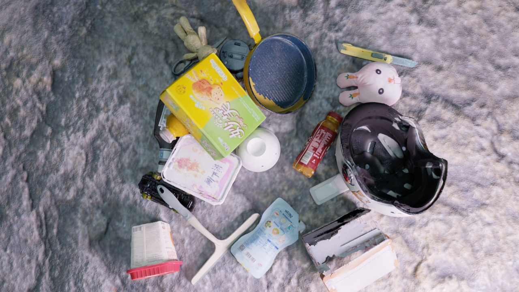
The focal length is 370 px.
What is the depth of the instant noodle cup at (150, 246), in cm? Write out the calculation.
Endpoints: (154, 222), (154, 276)
True size ≈ 13.6 cm
Size in the image = 276 - 222 = 54 px
Depth = focal length · true size / size in the image = 370 · 13.6 / 54 = 93.2 cm
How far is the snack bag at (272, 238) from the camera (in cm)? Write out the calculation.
Endpoints: (295, 211), (242, 266)
True size ≈ 19.3 cm
Size in the image = √((295 - 242)² + (266 - 211)²) = 76 px
Depth = focal length · true size / size in the image = 370 · 19.3 / 76 = 94.0 cm
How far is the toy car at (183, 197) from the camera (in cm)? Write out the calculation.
Endpoints: (139, 181), (195, 205)
True size ≈ 15.6 cm
Size in the image = √((195 - 139)² + (205 - 181)²) = 61 px
Depth = focal length · true size / size in the image = 370 · 15.6 / 61 = 94.6 cm
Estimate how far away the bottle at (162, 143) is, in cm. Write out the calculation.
Endpoints: (159, 100), (166, 162)
True size ≈ 16.2 cm
Size in the image = √((166 - 159)² + (162 - 100)²) = 62 px
Depth = focal length · true size / size in the image = 370 · 16.2 / 62 = 96.7 cm
